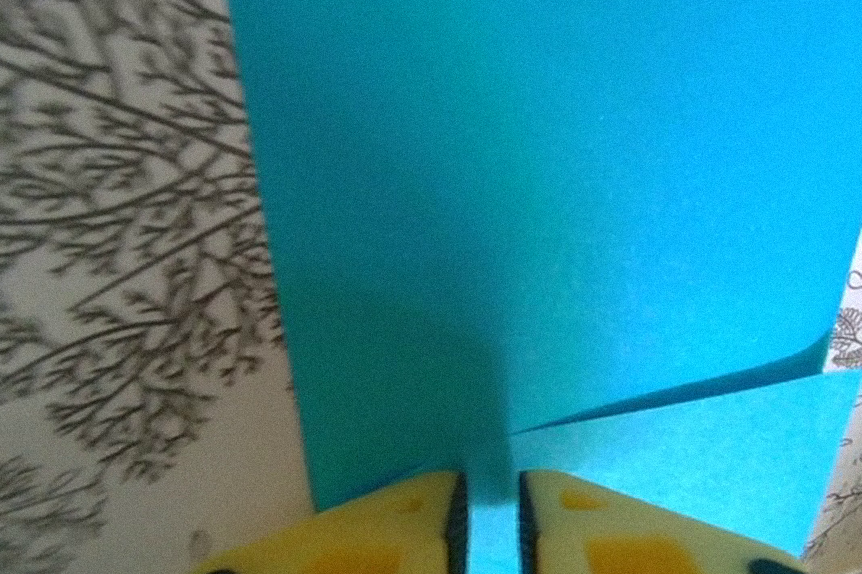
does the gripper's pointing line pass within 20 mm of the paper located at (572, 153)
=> no
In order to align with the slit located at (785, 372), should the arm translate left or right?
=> right
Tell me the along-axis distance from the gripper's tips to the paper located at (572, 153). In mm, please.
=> 9
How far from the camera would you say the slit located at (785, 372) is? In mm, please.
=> 123
